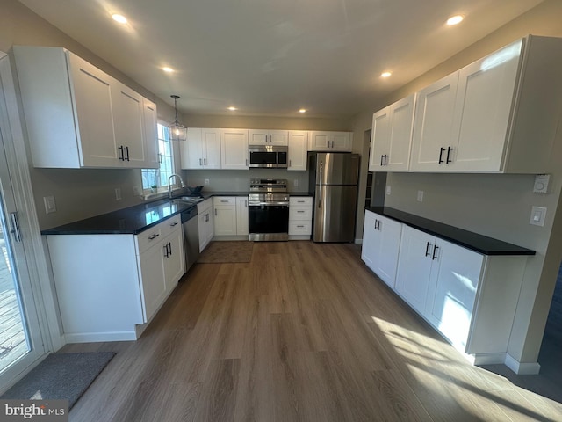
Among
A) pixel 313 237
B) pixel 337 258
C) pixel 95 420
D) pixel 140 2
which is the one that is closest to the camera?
pixel 95 420

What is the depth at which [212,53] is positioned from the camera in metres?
2.19

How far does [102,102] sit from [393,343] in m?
3.18

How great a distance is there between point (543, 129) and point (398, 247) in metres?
1.47

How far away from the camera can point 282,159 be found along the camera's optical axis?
4496 millimetres

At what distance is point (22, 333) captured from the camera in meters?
1.56

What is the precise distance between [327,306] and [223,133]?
3684 millimetres

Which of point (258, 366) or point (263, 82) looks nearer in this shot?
point (258, 366)

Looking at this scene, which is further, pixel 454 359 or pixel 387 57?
pixel 387 57

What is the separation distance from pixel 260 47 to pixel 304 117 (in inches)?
112

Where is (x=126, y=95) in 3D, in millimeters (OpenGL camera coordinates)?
(-1524, 1135, -2168)

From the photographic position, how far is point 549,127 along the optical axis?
4.64 feet

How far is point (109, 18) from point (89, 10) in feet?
0.40

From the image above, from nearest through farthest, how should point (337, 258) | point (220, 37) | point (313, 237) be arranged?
point (220, 37), point (337, 258), point (313, 237)

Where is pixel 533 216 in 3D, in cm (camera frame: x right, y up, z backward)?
(173, -4, -151)

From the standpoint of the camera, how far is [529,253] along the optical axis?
4.91 feet

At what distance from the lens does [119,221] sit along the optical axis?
6.54 ft

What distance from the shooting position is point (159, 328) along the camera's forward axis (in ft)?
6.64

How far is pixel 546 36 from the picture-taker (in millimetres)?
1400

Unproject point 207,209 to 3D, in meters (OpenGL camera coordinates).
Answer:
(-1.34, 0.02, -4.02)

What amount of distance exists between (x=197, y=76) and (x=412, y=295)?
3527 millimetres

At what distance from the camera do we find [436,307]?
1952 millimetres

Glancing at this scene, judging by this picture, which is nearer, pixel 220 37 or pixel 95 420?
pixel 95 420
